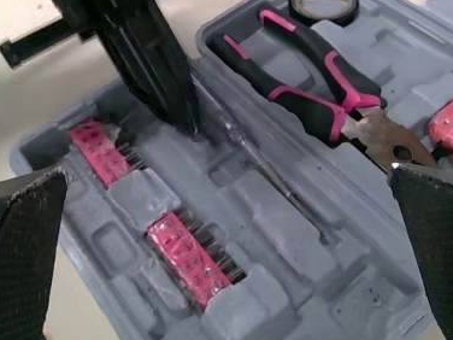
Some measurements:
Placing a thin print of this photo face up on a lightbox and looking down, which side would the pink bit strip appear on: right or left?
Left.
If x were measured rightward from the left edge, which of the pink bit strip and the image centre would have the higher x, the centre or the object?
The centre.
